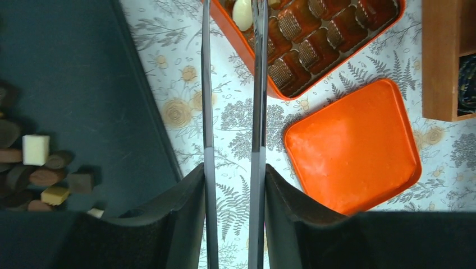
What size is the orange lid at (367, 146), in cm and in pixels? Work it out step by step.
Real size ~ 19.1 cm
Opposite edges: (299, 180), (410, 126)
Size in pixels = sqrt((410 - 299)**2 + (180 - 126)**2) = 123 px
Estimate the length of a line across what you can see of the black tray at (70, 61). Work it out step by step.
Real size ~ 16.5 cm
Opposite edges: (19, 122), (144, 76)
Size in pixels = sqrt((144 - 19)**2 + (122 - 76)**2) = 133 px
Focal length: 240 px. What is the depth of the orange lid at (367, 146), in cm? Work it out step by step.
Distance = focal length * real size / size in pixels = 240 * 19.1 / 123 = 37.3 cm
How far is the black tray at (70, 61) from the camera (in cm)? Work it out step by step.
Distance = focal length * real size / size in pixels = 240 * 16.5 / 133 = 29.8 cm
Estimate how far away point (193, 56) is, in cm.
31.0
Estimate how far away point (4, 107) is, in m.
0.29
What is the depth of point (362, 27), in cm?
28.9
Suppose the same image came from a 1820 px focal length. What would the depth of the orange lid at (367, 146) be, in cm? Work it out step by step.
Distance = focal length * real size / size in pixels = 1820 * 19.1 / 123 = 282.6 cm
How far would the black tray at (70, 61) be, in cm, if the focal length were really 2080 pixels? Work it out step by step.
Distance = focal length * real size / size in pixels = 2080 * 16.5 / 133 = 258.0 cm
